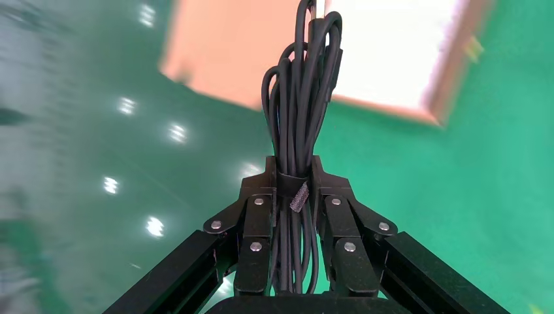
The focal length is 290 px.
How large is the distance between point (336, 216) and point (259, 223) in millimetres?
31

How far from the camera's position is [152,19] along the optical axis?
2.089ft

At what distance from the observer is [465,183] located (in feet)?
1.000

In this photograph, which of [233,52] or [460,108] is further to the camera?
[233,52]

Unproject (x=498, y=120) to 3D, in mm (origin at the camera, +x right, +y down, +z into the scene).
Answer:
(224, -41, 285)

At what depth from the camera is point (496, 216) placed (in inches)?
11.41

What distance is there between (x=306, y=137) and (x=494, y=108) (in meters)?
0.251

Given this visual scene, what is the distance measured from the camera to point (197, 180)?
578mm

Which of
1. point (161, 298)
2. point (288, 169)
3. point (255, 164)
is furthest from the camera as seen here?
point (255, 164)

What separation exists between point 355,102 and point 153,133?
0.497 meters

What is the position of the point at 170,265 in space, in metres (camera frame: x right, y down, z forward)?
(-0.033, 0.033, 0.089)

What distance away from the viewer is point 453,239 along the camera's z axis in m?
0.313

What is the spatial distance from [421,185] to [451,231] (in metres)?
0.059

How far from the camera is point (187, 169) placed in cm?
59.5

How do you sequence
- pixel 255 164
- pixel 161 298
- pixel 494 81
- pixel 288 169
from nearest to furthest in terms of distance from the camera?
pixel 161 298 < pixel 288 169 < pixel 494 81 < pixel 255 164

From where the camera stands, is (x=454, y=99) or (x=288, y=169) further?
(x=454, y=99)

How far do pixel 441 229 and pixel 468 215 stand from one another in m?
0.032

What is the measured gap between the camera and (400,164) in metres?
0.344

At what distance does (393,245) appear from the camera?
0.098m

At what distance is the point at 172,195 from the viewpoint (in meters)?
0.633

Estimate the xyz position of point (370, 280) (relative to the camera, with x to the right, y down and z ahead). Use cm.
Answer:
(2.7, 3.5, 8.1)

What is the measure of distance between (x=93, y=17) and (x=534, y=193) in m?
0.984

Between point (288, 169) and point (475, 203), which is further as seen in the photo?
point (475, 203)
